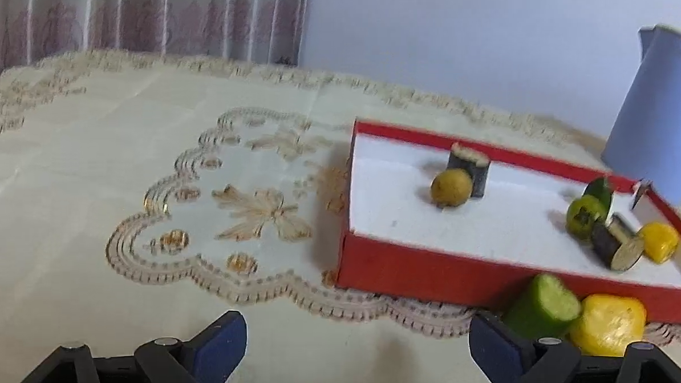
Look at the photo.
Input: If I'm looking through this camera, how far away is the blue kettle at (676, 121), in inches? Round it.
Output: 17 inches
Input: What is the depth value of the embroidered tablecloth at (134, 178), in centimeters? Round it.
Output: 28 centimeters
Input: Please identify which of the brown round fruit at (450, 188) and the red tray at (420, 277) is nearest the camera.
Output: the red tray
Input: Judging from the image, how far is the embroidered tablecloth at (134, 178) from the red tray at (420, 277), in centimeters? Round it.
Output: 21 centimeters
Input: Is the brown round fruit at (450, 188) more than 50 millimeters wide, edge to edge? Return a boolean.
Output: false
